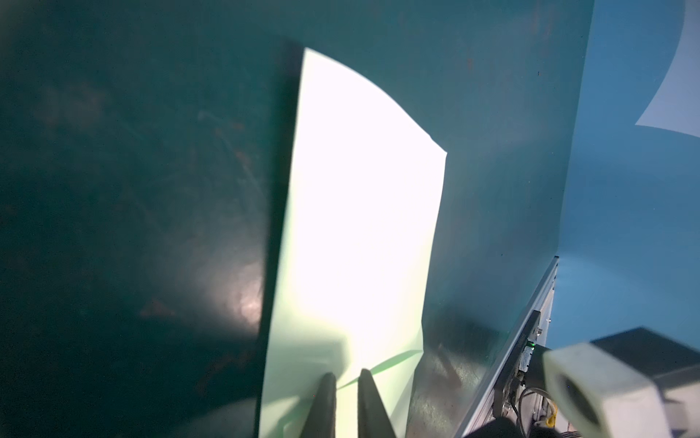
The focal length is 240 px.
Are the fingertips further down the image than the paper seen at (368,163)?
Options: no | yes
yes
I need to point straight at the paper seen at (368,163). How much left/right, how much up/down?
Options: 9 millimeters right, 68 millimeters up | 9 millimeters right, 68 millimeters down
9 millimeters right, 68 millimeters up
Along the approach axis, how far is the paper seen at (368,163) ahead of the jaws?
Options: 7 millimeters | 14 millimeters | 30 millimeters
30 millimeters
